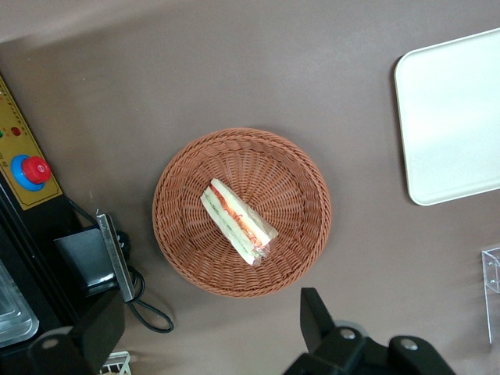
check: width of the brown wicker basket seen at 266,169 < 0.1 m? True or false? false
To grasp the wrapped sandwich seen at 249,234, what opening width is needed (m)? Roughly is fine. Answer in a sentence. The wrapped sandwich seen at 249,234 has a width of 0.06 m.
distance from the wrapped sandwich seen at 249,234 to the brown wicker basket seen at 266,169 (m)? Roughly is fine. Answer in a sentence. A string stretched from the wrapped sandwich seen at 249,234 to the brown wicker basket seen at 266,169 would measure 0.13 m.
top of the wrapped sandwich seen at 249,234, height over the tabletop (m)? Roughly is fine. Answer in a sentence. The top of the wrapped sandwich seen at 249,234 is 0.13 m above the tabletop.
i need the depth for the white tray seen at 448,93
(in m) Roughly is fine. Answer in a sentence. The distance between the lens and the white tray seen at 448,93 is 0.50 m.
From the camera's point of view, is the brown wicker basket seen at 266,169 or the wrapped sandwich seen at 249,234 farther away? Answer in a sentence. In terms of distance to the camera, between the wrapped sandwich seen at 249,234 and the brown wicker basket seen at 266,169 the larger belongs to the brown wicker basket.
